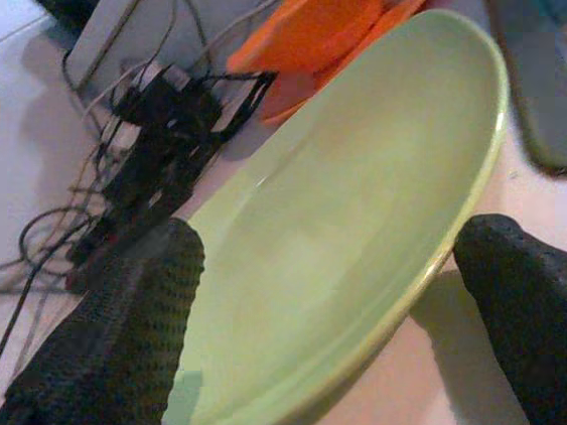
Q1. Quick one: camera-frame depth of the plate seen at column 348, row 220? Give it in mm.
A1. 160mm

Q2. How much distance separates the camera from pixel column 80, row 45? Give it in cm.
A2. 67.9cm

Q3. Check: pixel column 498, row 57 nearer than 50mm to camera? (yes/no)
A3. No

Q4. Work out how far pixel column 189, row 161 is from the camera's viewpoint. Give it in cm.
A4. 46.6cm

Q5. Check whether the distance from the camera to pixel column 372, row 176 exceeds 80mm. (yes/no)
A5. Yes

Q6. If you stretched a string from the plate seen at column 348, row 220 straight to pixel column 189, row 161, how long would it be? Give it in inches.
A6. 13.3in

